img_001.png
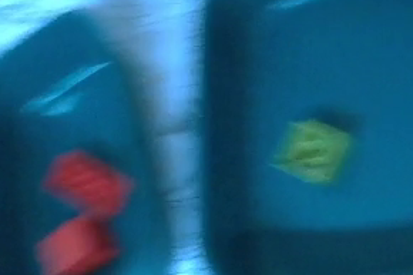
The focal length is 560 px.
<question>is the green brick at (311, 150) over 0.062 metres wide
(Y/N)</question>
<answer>N.</answer>
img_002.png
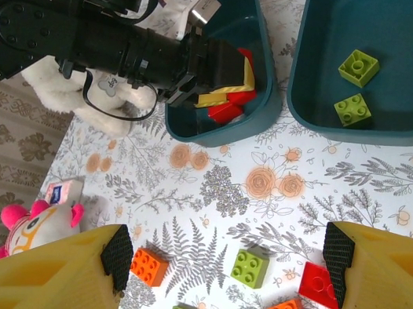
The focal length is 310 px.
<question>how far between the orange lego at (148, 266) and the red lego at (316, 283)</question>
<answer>Looks like 0.224 metres.</answer>
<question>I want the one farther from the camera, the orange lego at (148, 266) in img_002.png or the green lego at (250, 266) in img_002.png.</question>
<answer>The orange lego, by depth.</answer>
